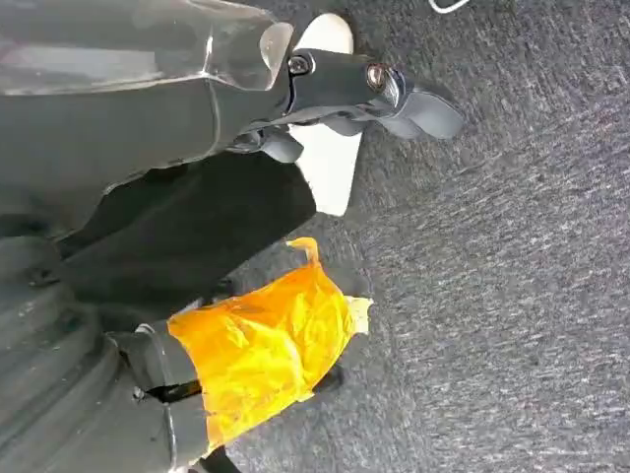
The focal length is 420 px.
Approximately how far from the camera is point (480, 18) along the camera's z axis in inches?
23.84

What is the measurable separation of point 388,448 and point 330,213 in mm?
425

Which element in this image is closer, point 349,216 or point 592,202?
point 592,202

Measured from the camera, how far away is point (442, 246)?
2.150 ft

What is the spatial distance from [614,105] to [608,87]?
0.026m

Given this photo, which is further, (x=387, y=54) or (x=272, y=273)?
(x=272, y=273)

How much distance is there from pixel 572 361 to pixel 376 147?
45.0 cm

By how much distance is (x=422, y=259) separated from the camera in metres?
0.677

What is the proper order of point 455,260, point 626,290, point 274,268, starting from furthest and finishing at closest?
point 274,268 → point 455,260 → point 626,290

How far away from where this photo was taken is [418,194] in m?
0.681

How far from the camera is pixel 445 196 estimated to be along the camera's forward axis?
2.134 ft

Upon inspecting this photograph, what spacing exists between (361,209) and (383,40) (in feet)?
0.961

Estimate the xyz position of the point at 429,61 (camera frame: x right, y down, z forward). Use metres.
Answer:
(0.185, -0.282, 0.662)

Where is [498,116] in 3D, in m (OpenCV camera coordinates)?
(0.269, -0.176, 0.592)

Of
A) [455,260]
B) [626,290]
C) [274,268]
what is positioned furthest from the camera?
[274,268]

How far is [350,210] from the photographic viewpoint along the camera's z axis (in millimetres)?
772

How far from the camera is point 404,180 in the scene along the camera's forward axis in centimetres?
69.9

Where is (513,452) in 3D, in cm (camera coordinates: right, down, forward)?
(28.8, 31.4, 58.0)

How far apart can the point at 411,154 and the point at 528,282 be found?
0.894 feet

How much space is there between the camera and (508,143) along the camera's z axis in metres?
0.583

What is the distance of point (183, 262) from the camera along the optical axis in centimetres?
55.4

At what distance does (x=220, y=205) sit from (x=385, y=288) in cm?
31.4

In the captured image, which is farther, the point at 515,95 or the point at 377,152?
the point at 377,152
